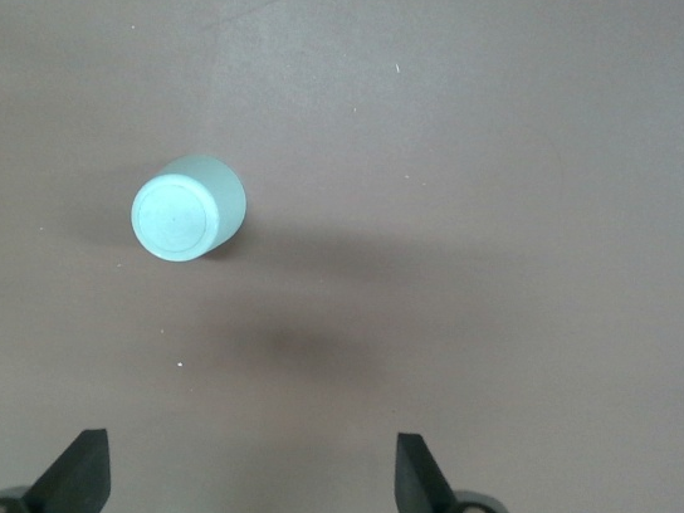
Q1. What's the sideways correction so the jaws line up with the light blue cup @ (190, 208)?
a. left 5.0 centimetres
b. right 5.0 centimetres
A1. a

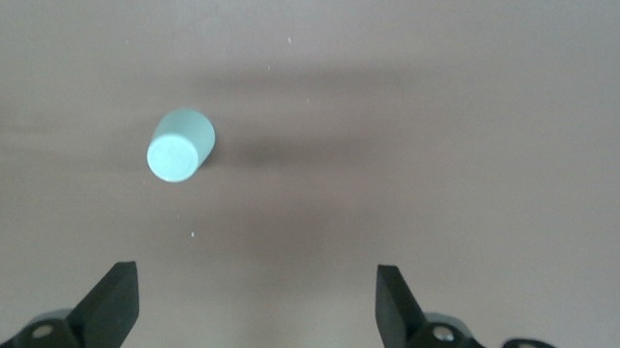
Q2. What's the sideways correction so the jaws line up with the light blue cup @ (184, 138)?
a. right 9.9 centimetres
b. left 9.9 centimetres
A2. b

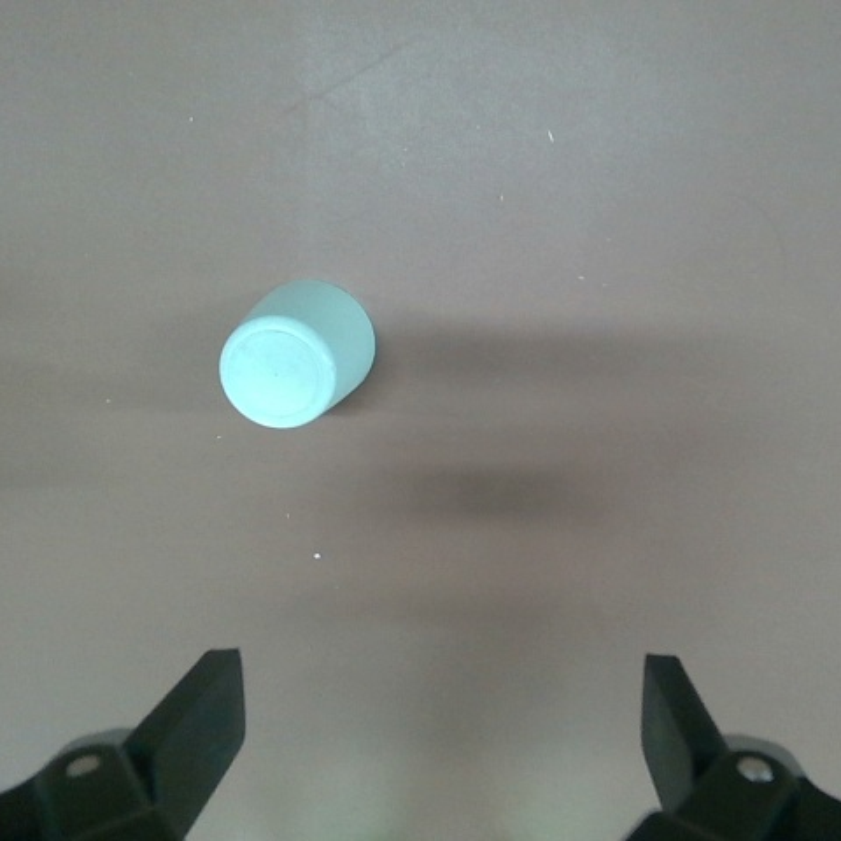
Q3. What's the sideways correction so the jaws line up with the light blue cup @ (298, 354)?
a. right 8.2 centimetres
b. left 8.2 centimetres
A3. b

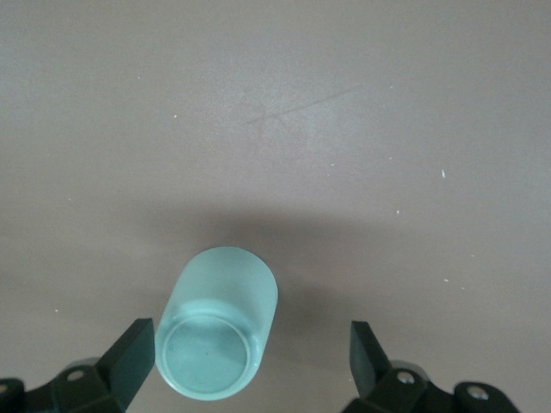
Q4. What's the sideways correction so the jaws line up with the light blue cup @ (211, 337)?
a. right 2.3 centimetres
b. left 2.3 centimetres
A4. b

